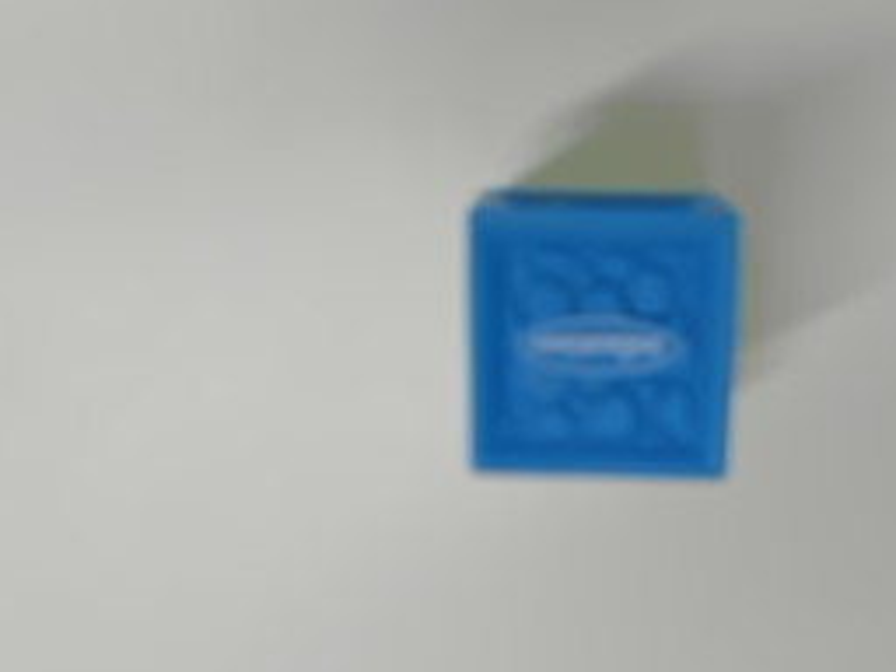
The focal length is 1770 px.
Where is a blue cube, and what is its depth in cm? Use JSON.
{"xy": [603, 292], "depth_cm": 35.3}
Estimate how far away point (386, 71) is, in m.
0.438
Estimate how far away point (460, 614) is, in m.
0.481
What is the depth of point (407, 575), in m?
0.478
